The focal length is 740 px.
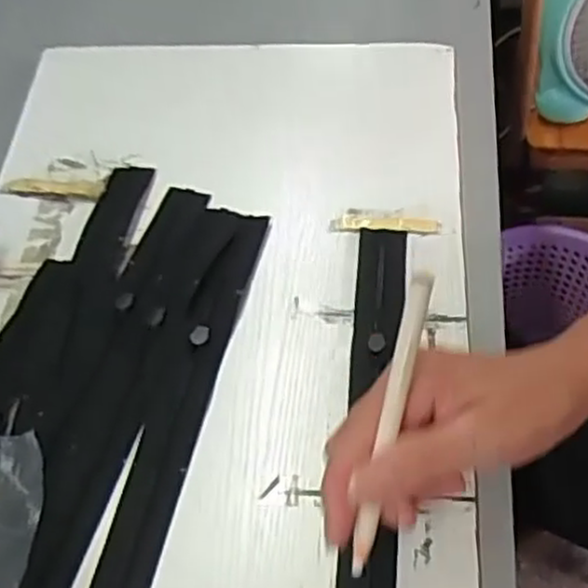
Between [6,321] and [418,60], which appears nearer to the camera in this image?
[6,321]

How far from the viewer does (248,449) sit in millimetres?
409

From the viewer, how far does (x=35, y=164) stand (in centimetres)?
56.0

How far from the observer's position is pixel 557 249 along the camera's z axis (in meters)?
1.05

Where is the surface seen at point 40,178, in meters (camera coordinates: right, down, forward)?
(-0.169, -0.076, 0.546)

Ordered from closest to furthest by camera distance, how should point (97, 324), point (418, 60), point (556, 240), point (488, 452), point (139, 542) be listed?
point (488, 452)
point (139, 542)
point (97, 324)
point (418, 60)
point (556, 240)

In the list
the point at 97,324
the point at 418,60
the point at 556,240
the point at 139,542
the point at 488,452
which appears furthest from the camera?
the point at 556,240

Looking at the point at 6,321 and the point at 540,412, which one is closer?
the point at 540,412

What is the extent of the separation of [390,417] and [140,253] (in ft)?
0.81

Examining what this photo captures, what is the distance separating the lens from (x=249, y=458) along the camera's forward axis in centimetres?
40.6

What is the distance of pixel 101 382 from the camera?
1.454 feet

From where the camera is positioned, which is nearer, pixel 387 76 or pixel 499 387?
pixel 499 387

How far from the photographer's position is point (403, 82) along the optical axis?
59.7cm

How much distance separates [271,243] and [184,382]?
10.8 centimetres

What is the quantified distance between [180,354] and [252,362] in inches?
1.67

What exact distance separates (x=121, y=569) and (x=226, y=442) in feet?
0.27

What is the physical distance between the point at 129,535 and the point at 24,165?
0.28 metres

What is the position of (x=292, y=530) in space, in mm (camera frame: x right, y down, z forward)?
(-1, 125, 384)

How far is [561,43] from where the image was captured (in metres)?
0.86

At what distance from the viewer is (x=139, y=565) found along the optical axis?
383 millimetres

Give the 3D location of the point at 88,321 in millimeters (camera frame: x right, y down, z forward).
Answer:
(-121, 18, 468)

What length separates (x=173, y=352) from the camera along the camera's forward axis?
17.47 inches

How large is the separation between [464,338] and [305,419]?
0.357 feet
